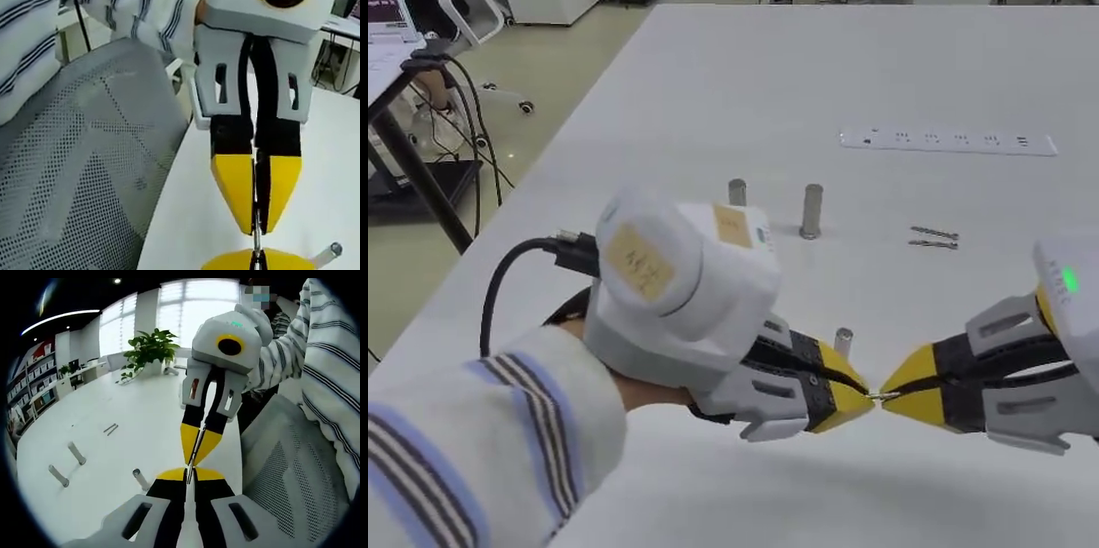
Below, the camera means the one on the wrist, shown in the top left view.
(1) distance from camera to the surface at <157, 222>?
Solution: Somewhere near 23.2 cm.
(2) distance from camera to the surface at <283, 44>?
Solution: Somewhere near 12.4 cm.
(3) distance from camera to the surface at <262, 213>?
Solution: Somewhere near 10.9 cm.
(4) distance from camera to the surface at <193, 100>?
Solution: Somewhere near 12.3 cm.
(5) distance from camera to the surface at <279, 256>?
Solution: Somewhere near 8.5 cm.
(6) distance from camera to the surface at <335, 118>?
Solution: Somewhere near 35.8 cm.
